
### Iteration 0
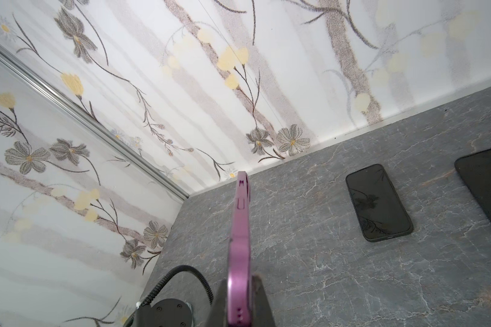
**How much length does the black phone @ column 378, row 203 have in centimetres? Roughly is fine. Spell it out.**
Fifteen centimetres


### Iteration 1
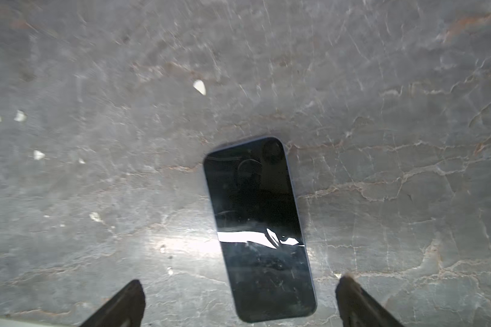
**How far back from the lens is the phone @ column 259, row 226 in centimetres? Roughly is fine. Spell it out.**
Seventeen centimetres

